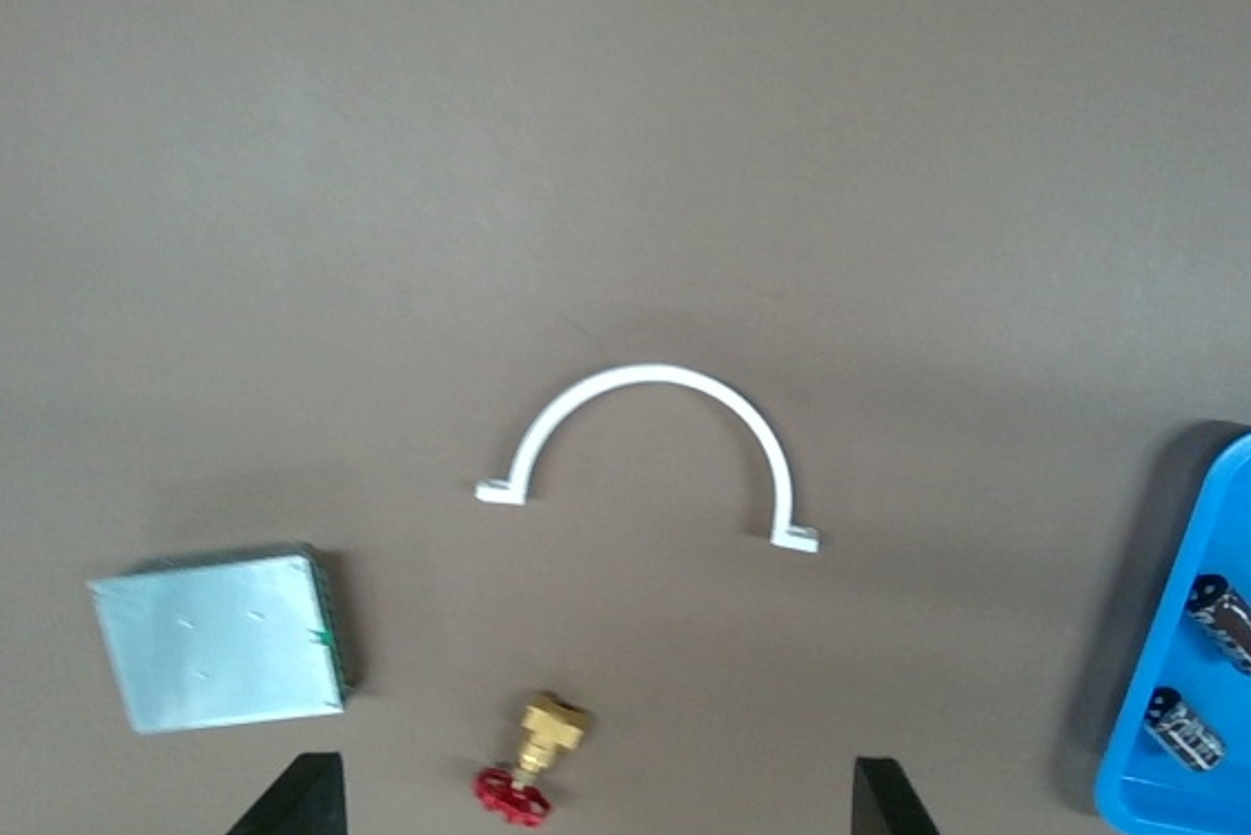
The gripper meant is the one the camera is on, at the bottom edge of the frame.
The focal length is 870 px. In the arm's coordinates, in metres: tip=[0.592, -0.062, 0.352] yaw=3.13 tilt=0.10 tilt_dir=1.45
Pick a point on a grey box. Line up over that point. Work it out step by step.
Grey box: at (219, 635)
Spot straight below the gripper: (641, 470)
Error right in the image ≈ -0.250 m
Error up in the image ≈ -0.089 m
Image right, in the arm's axes = (cos(yaw), sin(yaw)) = (cos(3.13), sin(3.13)) = (-1.000, 0.012)
Image up, in the arm's axes = (-sin(yaw), cos(yaw)) = (-0.012, -1.000)
Move = error right * image right + error up * image up = -0.250 * (-1.000, 0.012) + (-0.089) * (-0.012, -1.000) = (0.251, 0.086) m
Goal = tip + move = (0.592, -0.062) + (0.251, 0.086) = (0.843, 0.024) m
Length of the move = sqrt(0.251^2 + 0.086^2) = 0.265 m
Lined up to begin with (within 0.02 m)? 0.265 >= 0.02, so no
